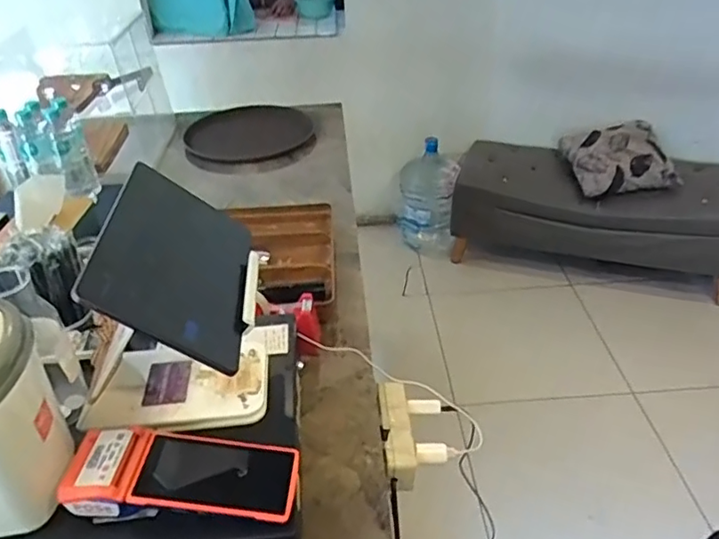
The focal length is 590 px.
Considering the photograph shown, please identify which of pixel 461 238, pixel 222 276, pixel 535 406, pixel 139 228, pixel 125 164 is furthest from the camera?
pixel 461 238

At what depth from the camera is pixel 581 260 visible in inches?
97.30

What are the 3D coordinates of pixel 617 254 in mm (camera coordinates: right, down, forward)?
(1054, -60, 2425)

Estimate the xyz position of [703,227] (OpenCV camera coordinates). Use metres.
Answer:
(1.341, -0.165, 2.310)

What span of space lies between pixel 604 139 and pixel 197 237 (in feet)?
6.754

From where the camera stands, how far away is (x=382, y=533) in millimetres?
663

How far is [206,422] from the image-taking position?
66.7 centimetres

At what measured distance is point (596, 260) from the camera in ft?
8.035

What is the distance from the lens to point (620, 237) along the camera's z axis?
2404 mm

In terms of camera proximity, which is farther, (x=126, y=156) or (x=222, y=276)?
(x=126, y=156)

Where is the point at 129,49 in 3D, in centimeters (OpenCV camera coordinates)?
(-52.1, -49.9, 134.3)

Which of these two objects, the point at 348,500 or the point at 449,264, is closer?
the point at 348,500

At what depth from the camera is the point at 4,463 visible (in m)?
0.514

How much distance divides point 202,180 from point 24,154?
0.361 meters

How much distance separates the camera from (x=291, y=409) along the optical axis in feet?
2.293

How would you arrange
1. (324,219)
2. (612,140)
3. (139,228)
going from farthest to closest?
(612,140), (324,219), (139,228)

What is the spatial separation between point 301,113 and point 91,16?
785 mm

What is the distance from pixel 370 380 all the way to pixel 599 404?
1.475 metres

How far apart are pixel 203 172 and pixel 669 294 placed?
78.06 inches

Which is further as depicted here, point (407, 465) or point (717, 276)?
point (717, 276)

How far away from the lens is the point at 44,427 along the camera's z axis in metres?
0.555

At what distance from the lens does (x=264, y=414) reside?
0.673 meters

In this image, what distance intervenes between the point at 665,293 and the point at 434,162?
3.558 ft
